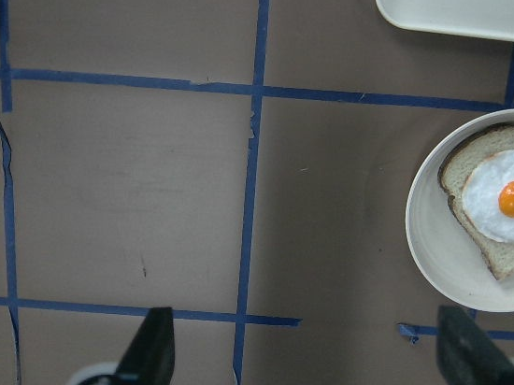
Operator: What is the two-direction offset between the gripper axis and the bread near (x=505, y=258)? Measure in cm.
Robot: Right: 21.8 cm; down: 6.6 cm.
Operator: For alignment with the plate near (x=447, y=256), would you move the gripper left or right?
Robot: Right.
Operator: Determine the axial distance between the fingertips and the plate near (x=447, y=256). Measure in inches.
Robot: ~10.7 in.
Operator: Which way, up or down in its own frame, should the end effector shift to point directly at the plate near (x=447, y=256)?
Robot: Down.
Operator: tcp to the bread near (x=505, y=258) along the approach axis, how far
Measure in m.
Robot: ~0.260 m.
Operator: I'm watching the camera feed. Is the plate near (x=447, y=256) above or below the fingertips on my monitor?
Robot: Above.
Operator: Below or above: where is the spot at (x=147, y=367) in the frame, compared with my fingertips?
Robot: Below.
